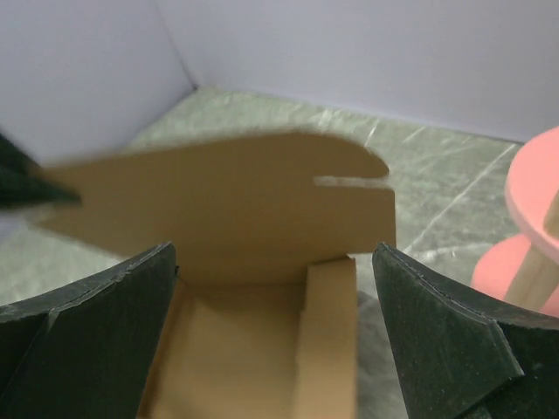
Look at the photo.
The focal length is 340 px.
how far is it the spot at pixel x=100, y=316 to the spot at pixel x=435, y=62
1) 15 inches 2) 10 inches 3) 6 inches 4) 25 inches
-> 4) 25 inches
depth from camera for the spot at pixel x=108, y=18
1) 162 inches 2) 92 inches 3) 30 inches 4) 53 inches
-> 3) 30 inches
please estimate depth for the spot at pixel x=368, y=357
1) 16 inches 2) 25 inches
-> 1) 16 inches
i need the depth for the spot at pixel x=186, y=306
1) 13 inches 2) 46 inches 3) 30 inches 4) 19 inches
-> 4) 19 inches
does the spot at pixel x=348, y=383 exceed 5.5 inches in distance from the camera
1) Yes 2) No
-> 1) Yes
